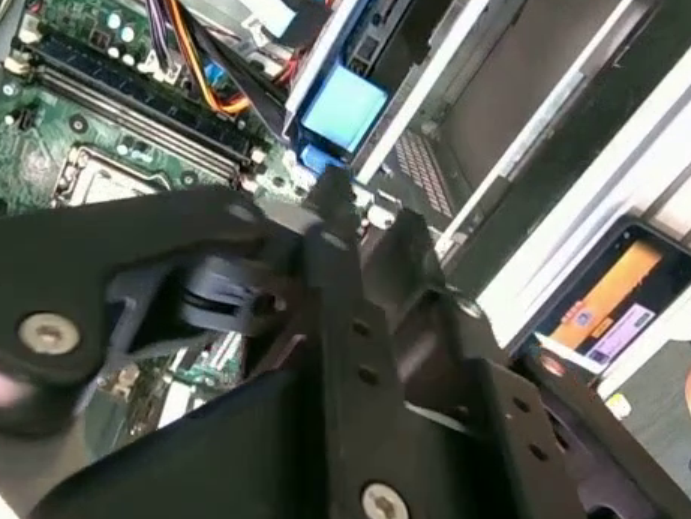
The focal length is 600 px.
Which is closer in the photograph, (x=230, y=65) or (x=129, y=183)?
(x=230, y=65)

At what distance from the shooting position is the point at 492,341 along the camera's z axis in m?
0.117

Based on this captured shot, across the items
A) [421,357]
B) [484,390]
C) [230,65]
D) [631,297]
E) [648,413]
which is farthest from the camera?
[648,413]

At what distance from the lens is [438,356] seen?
4.38 inches

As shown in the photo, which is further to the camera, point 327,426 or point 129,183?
point 129,183

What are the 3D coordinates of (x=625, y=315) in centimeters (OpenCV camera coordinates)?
(21.3, 4.3, 45.7)

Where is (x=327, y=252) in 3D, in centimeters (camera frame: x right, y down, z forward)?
(-0.3, -0.1, 11.0)

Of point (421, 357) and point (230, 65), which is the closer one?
point (421, 357)

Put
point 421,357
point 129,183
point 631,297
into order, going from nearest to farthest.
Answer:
1. point 421,357
2. point 129,183
3. point 631,297

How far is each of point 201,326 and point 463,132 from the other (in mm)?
263

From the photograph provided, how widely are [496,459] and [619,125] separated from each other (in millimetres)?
166

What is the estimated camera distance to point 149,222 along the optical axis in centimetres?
9.4

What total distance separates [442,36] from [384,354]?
0.524ft

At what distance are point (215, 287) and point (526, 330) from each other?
0.401 metres

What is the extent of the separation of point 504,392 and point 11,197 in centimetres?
39.0

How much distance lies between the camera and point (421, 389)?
114mm

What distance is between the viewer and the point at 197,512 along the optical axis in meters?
0.061

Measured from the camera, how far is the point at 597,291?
0.445m

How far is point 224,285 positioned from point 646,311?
0.433 metres

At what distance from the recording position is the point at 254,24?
11.68 inches

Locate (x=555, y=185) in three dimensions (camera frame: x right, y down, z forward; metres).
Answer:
(0.077, -0.027, 0.221)

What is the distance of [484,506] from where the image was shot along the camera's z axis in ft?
0.260

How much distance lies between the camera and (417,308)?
0.412ft
